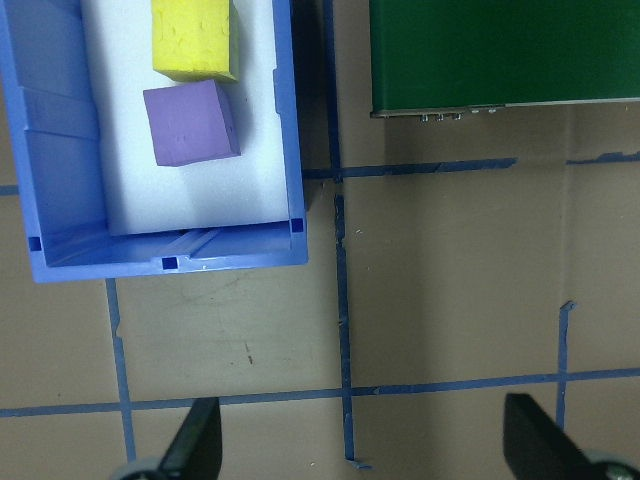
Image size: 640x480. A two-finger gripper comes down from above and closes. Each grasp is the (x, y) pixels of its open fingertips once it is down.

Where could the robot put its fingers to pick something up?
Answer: [[148, 135], [243, 119]]

